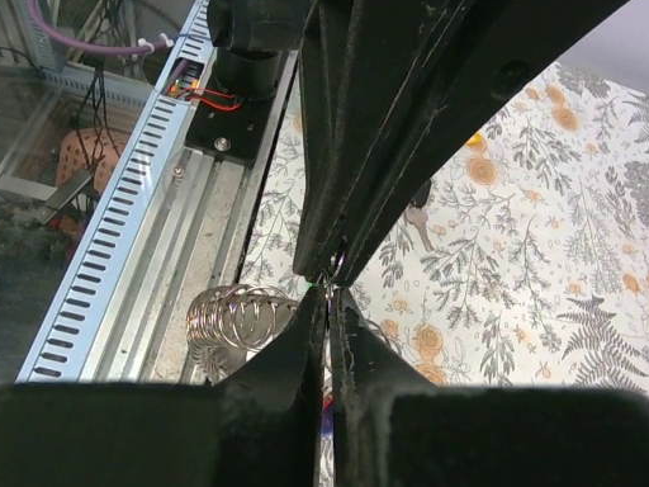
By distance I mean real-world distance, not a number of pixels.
The direct distance between point x=211, y=22 and point x=503, y=138 works out to 14 in.
The direct distance between point x=508, y=88 and point x=174, y=220 works out to 15 in.
The direct distance between point x=67, y=259 and point x=197, y=123 works out to 7 in.
The range from the camera to point x=131, y=348 is 15 in.
